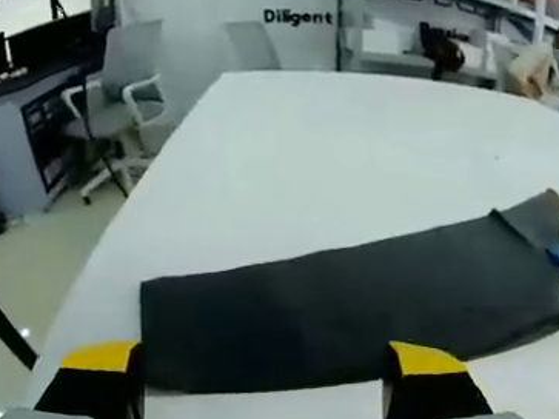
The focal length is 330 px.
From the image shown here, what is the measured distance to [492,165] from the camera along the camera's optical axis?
0.386m

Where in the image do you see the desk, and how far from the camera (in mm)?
(353, 167), 369 mm

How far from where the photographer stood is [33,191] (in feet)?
4.923

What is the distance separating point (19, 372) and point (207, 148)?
1178 mm

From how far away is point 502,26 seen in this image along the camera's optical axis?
2.098 meters

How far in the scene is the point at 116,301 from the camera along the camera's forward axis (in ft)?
0.655

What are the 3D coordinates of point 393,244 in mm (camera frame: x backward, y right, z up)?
(-249, 91, -28)

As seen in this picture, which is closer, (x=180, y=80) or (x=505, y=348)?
(x=505, y=348)

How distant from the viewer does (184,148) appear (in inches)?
16.28

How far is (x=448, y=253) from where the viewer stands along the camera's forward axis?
9.30 inches

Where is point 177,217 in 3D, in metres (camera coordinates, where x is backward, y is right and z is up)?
(-0.284, -0.091, -0.008)

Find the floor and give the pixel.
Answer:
(45, 251)

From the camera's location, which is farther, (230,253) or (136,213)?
(136,213)

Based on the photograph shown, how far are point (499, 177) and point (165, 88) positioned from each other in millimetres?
2337

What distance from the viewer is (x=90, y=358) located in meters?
0.086

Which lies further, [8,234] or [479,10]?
[479,10]

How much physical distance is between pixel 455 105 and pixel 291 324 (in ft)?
2.226

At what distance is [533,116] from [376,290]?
85.0 cm

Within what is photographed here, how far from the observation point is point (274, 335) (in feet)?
0.595
